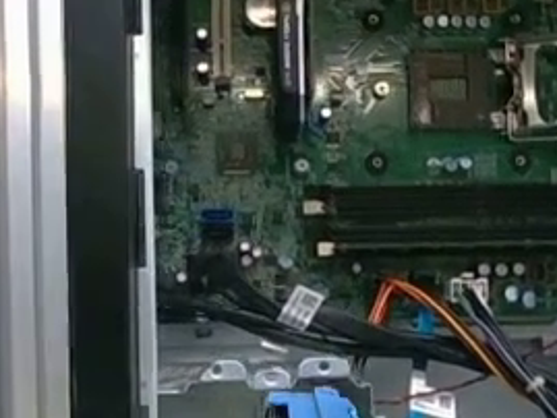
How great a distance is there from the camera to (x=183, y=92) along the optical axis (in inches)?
16.60

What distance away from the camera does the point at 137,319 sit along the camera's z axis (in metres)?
0.260

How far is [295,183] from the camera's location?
1.383ft

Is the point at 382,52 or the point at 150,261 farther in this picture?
the point at 382,52

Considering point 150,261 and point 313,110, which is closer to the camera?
point 150,261

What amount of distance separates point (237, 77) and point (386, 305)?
139 mm

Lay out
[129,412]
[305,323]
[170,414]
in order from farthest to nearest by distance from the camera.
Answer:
[170,414] → [305,323] → [129,412]

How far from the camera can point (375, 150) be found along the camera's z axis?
16.75 inches

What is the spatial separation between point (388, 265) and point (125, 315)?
0.187m

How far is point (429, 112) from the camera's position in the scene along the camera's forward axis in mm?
427

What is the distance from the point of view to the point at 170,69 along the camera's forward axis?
0.425 meters

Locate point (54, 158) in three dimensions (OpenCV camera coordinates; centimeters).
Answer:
(-11.9, -2.6, 44.0)

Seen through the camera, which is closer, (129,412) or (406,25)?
(129,412)

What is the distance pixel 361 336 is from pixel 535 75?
177 mm

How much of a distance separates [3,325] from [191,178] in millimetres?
127

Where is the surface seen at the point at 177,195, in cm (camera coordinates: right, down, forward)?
(-5.1, -0.6, 41.6)

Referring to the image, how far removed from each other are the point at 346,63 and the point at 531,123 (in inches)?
3.87

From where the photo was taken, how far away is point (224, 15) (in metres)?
0.416

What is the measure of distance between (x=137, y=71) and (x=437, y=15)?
21.5cm

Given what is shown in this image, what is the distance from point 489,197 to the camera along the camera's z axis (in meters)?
0.420

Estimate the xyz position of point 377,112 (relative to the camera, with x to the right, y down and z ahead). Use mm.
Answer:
(51, -49, 428)

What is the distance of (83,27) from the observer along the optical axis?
0.873 feet

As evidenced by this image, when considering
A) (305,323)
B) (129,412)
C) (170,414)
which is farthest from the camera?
(170,414)
